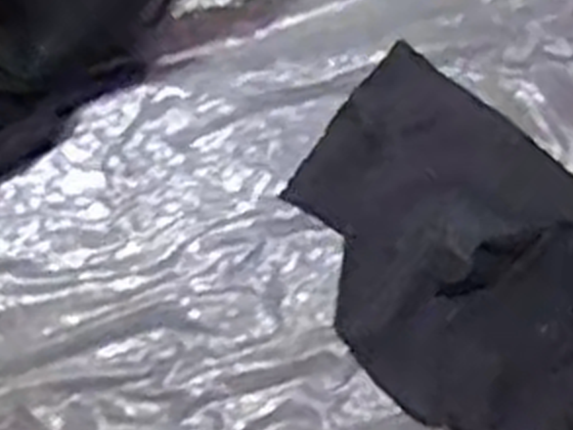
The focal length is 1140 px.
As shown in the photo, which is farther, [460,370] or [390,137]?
[390,137]

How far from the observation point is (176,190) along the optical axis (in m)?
0.74

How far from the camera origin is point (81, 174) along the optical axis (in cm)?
76.2

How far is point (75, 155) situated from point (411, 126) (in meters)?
0.22

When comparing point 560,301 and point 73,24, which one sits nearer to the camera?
point 560,301

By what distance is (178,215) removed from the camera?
0.73 metres

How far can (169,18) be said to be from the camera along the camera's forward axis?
0.82 metres

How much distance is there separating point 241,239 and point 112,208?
8.9 centimetres

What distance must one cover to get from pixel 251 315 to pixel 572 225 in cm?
19.8

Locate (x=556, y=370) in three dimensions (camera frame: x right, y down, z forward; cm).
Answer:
(14.9, 8.6, 61.5)

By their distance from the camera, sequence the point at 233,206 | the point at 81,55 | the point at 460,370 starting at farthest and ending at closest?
1. the point at 81,55
2. the point at 233,206
3. the point at 460,370

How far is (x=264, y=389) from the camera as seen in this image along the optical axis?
25.75 inches

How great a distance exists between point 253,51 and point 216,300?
19.7cm

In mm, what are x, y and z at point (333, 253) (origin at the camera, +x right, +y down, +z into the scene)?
(28, 23, 692)

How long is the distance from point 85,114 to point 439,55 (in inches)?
9.36

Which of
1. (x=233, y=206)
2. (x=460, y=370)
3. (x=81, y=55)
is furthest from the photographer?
(x=81, y=55)

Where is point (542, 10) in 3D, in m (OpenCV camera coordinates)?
(0.169, -0.136, 0.748)

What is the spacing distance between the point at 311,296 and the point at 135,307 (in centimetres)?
10.7

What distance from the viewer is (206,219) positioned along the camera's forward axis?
72.4 cm

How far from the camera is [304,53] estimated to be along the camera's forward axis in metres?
0.78

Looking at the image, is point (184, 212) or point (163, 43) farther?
point (163, 43)

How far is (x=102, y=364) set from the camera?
26.90 inches

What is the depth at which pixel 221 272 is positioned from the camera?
701 millimetres
